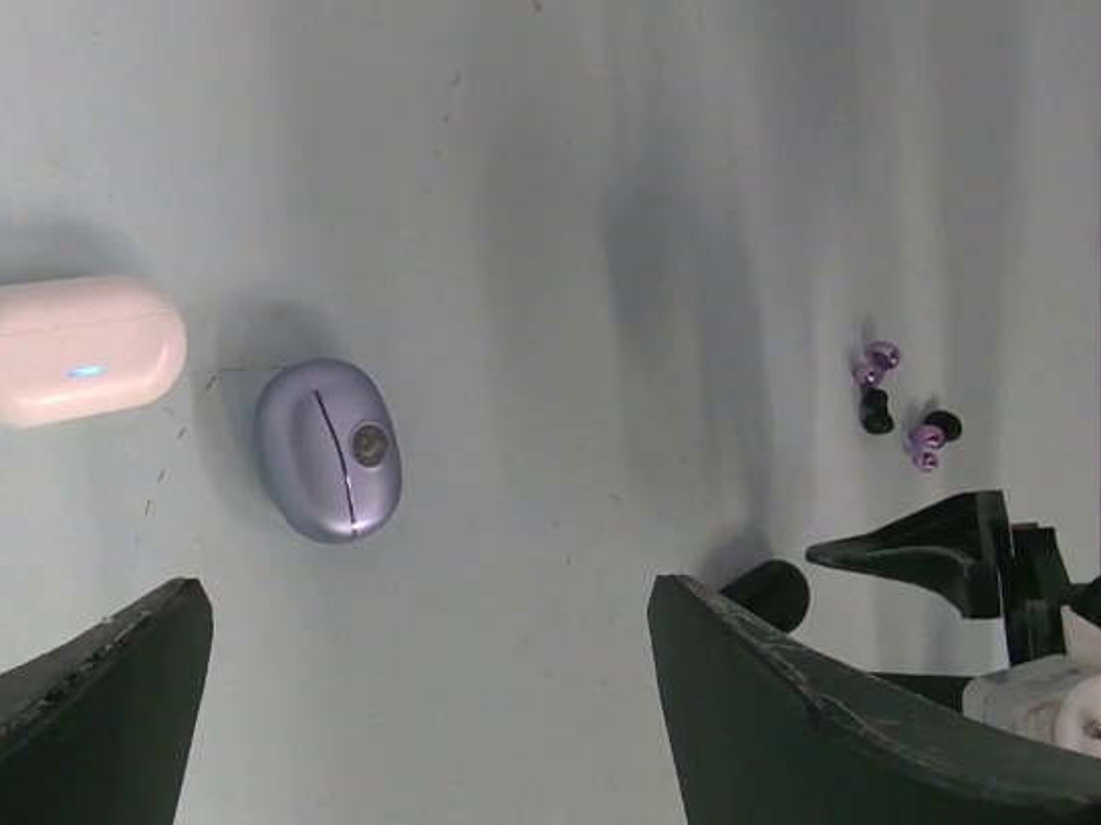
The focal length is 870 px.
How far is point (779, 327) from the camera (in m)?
0.460
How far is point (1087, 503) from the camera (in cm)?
69.0
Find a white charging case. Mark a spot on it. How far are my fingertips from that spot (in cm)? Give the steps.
Where the fingertips would meet: at (428, 596), depth: about 14.9 cm
White charging case: at (65, 347), depth: about 24.2 cm
Ahead = object depth - fingertip depth = 24.2 - 14.9 = 9.3 cm
Right of the fingertips: about -10.2 cm
Down from the fingertips: about -5.7 cm
Straight-line distance = sqrt(ahead^2 + right^2 + down^2) = sqrt(9.3^2 + (-10.2)^2 + (-5.7)^2) = 14.9 cm
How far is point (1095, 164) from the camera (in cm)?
66.9
